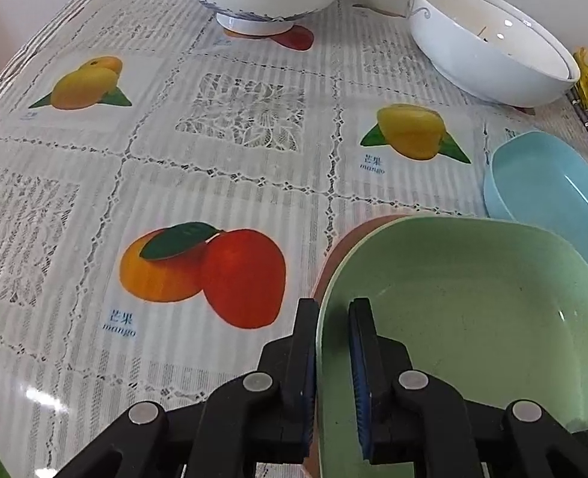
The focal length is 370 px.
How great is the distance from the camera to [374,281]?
0.435 ft

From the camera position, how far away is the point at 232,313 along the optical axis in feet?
0.555

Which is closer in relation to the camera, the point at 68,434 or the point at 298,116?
the point at 68,434

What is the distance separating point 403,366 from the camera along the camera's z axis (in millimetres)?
85

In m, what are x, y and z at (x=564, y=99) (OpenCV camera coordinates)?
(0.340, -0.175, 0.353)

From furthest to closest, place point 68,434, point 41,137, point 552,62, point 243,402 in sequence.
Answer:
1. point 552,62
2. point 41,137
3. point 68,434
4. point 243,402

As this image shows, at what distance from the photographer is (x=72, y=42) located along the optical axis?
0.830ft

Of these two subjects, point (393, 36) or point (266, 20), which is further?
point (393, 36)

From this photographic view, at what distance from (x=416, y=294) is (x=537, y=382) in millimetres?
72

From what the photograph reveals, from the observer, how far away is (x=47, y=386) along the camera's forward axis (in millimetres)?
134

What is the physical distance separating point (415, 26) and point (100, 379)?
0.342 metres

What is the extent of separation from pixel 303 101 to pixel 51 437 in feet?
0.833

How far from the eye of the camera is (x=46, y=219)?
17.4 centimetres

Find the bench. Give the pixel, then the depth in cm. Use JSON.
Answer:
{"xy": [230, 135], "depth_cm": 22.2}

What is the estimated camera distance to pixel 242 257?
0.184 m

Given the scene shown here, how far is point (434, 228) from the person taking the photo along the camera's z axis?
13.8 centimetres

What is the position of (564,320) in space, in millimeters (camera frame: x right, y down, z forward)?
(127, 42, 139)

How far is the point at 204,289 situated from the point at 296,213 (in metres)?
0.065
